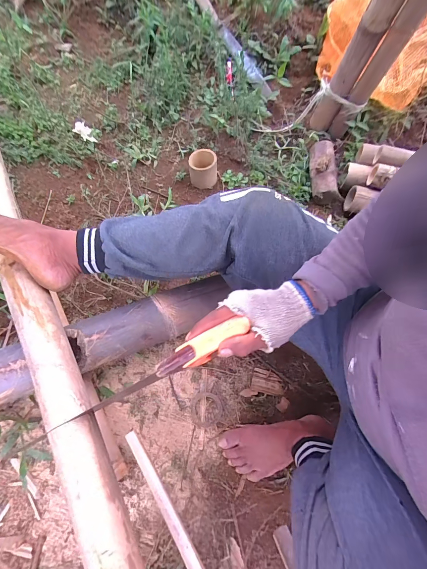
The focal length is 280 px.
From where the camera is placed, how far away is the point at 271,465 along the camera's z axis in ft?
1.753

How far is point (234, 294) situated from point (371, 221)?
0.185 m

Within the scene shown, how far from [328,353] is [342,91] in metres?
0.780

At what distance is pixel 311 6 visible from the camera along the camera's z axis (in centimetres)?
96.8

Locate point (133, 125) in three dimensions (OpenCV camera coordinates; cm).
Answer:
(-25.6, -50.1, 89.3)

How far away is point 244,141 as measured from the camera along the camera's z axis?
0.797 m

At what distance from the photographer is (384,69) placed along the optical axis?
758 millimetres

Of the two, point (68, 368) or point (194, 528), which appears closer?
point (68, 368)

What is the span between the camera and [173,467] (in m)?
0.536

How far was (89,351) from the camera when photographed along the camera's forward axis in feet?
1.598

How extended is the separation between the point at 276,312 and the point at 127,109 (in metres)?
0.892

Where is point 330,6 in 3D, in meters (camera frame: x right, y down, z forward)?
(0.362, -0.866, 0.939)

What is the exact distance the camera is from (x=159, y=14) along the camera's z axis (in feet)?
2.784

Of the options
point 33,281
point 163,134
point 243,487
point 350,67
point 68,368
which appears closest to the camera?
point 68,368

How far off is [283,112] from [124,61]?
0.562 metres

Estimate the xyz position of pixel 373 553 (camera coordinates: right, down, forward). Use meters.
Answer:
(0.149, 0.252, 0.252)

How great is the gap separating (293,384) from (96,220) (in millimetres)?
660

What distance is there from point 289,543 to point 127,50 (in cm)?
141.0

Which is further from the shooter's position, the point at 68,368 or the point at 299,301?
the point at 68,368

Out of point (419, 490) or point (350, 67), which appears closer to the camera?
point (419, 490)

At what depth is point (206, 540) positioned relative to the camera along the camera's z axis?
19.36 inches

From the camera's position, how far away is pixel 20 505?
1.617 ft

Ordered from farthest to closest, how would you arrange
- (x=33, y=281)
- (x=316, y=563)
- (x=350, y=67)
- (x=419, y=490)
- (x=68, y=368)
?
(x=350, y=67) > (x=33, y=281) > (x=68, y=368) > (x=316, y=563) > (x=419, y=490)
